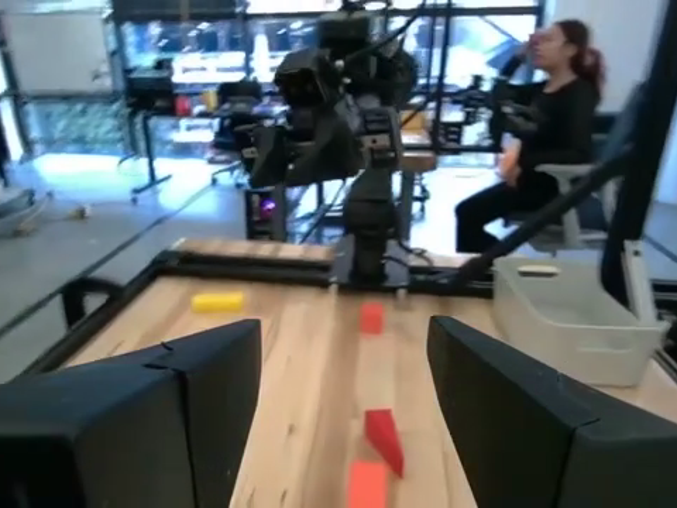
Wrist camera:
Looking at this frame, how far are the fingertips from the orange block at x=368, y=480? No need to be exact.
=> 314 millimeters
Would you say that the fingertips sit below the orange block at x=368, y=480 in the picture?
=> no
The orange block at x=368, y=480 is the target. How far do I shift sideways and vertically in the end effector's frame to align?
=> 44 millimeters right; 244 millimeters down
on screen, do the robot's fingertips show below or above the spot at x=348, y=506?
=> above
